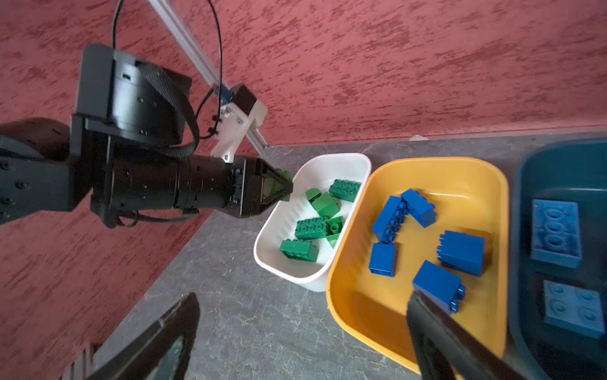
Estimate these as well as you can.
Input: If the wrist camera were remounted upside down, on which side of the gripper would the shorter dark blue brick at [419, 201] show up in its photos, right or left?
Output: Left.
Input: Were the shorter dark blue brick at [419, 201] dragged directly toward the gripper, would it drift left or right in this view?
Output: Left.
